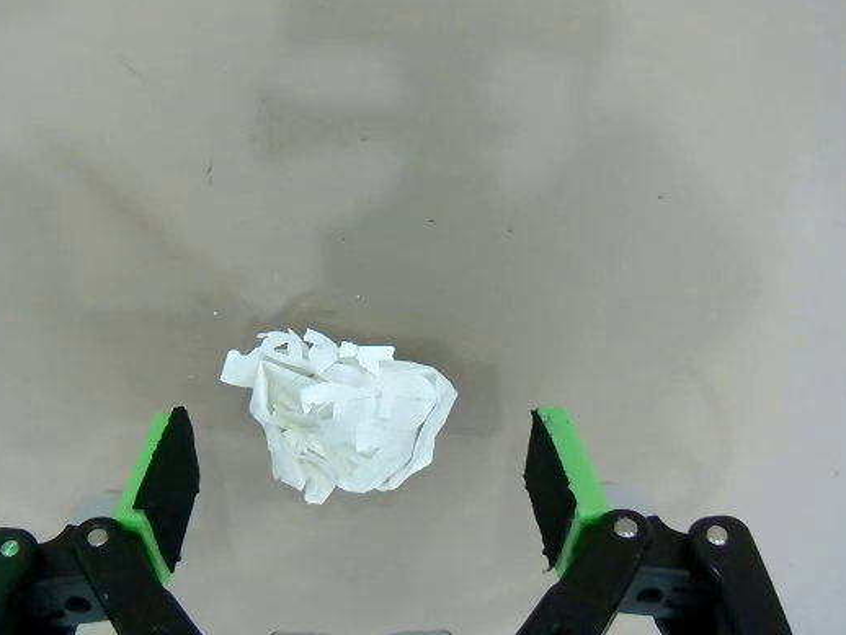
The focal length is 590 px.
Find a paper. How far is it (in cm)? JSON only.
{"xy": [350, 415], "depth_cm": 12.9}
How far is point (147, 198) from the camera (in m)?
0.148
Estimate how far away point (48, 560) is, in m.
0.084
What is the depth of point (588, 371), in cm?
15.4
